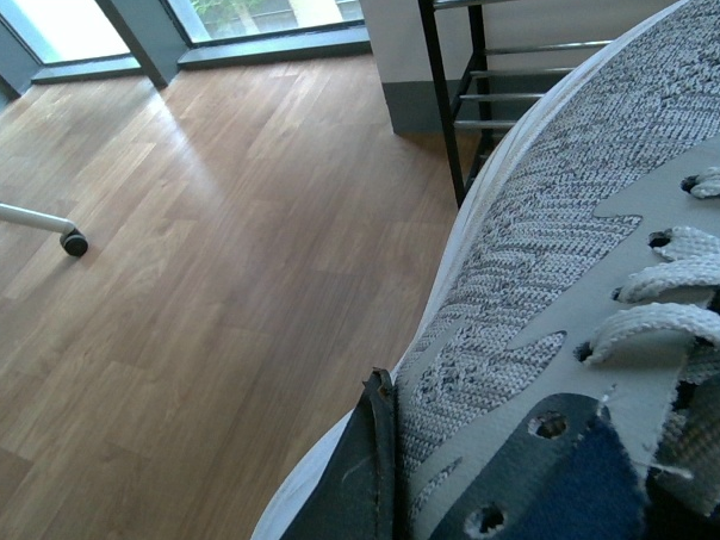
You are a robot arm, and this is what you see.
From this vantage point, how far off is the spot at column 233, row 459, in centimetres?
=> about 66.5 centimetres
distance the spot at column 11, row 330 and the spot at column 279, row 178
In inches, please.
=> about 26.8 inches
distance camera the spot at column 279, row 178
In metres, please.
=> about 1.063 metres
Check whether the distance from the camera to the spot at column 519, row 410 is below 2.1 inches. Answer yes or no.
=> no
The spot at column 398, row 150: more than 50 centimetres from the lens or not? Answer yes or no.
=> yes
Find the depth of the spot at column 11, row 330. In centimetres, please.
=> about 102.4 centimetres
